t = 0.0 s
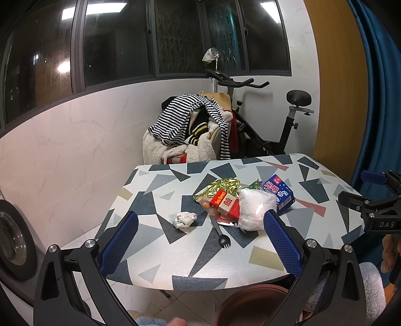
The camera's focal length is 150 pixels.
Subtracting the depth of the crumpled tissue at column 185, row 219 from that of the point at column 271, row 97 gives 867 mm.
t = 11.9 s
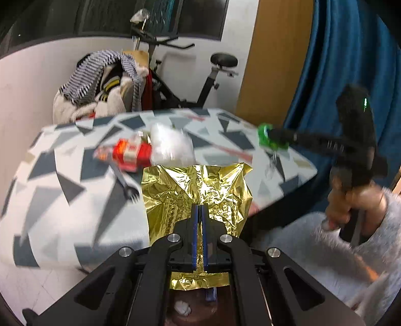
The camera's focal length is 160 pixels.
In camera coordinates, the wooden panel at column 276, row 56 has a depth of 602 mm.
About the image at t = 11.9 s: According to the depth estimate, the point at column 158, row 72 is 1363 mm from the camera.
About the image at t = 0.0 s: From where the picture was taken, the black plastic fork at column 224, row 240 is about 348 mm away.
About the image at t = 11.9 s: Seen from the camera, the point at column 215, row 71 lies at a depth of 1011 mm.
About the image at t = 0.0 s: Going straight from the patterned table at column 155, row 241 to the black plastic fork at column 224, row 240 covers 180 mm.
